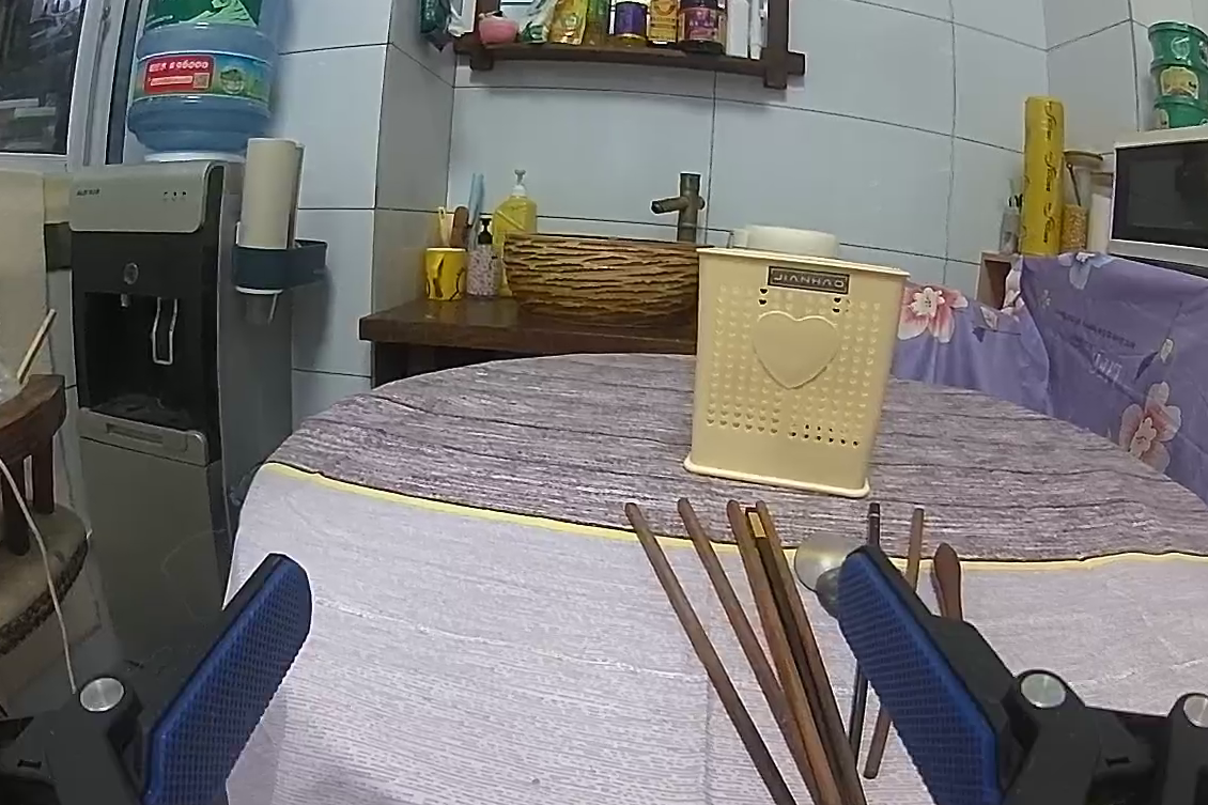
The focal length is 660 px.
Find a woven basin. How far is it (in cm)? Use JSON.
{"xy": [557, 274], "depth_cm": 105.8}
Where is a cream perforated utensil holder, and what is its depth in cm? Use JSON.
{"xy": [794, 337], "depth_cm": 40.9}
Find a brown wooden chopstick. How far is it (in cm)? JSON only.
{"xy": [634, 515], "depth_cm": 37.2}
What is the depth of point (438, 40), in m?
1.152
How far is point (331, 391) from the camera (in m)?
1.156
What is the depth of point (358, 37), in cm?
102.0
